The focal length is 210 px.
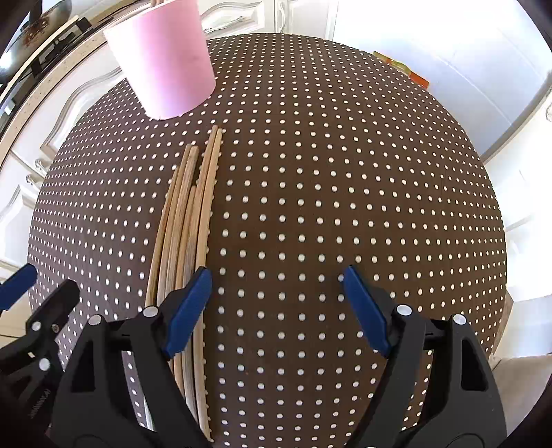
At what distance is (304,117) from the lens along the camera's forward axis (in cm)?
18.0

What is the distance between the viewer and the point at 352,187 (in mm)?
156

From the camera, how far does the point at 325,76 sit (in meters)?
0.204

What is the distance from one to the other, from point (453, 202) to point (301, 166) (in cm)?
14.9

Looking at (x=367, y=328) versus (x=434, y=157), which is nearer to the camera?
(x=367, y=328)

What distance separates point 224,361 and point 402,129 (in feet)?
0.829

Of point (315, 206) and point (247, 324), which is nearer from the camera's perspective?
point (247, 324)

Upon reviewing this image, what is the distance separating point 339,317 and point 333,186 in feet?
0.309

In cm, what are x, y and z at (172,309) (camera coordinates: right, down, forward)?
(-4.4, 4.0, 7.5)

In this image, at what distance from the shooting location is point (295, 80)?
0.658 feet

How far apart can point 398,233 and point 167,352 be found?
0.161 metres

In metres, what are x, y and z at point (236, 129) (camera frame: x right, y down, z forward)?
(-0.037, -0.076, 0.176)

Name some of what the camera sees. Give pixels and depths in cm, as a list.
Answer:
- orange packet (403,68): 63.5 cm

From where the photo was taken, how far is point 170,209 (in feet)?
0.470

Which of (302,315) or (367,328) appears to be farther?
(302,315)

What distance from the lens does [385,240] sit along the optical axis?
142mm

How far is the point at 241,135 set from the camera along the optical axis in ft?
0.567

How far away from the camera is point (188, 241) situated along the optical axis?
0.136 metres
